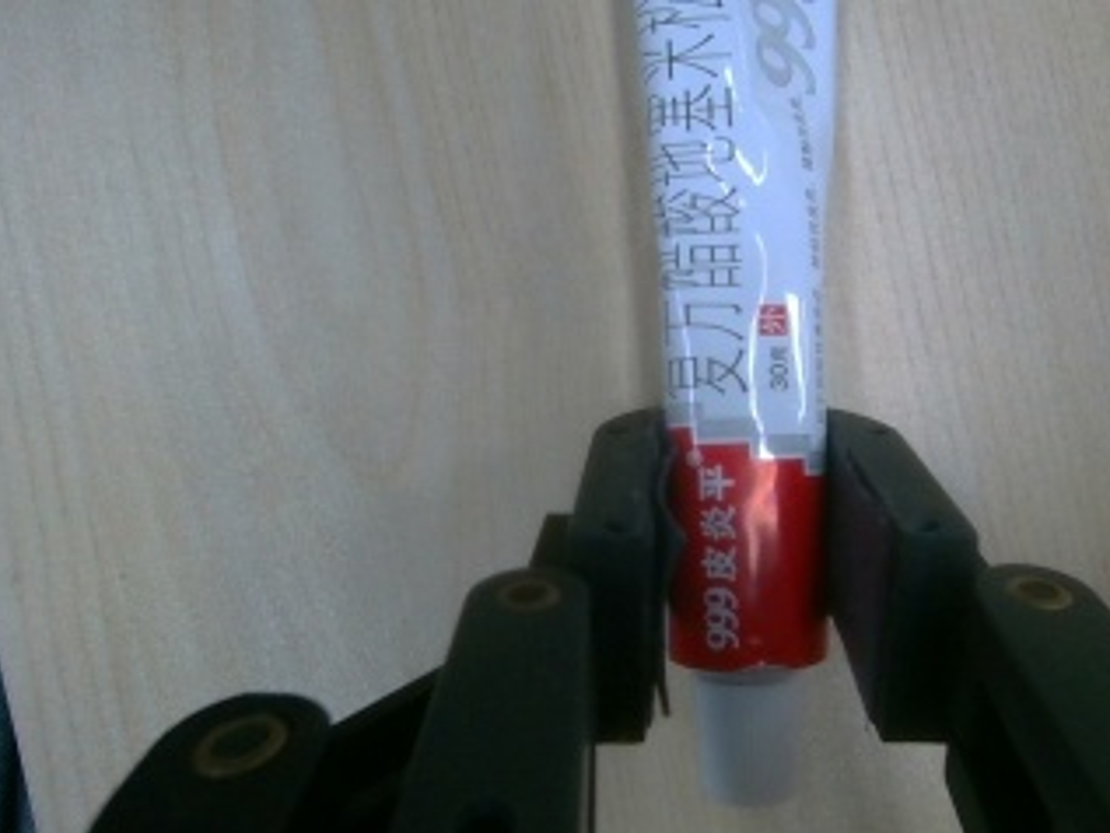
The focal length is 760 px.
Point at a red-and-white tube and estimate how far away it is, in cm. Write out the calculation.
Location: (737, 54)
Edge pixels: (667, 402), (824, 402)
Span in pixels = 824 - 667 = 157 px
Actual span: about 1.8 cm
Distance from the camera = focal length * actual span / span in pixels = 760 * 1.8 / 157 = 8.7 cm
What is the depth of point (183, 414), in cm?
11.3
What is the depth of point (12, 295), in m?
0.11
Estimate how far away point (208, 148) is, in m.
0.11
